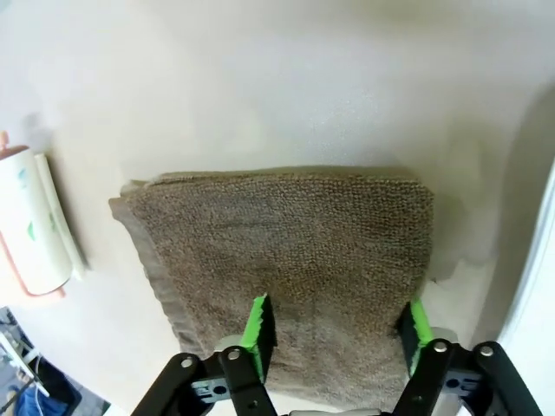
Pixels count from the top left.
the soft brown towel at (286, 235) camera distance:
14 cm.
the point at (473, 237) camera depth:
11 cm.
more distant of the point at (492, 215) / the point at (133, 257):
The point at (133, 257).
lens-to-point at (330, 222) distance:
13 cm.
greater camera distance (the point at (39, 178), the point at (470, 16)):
The point at (39, 178).
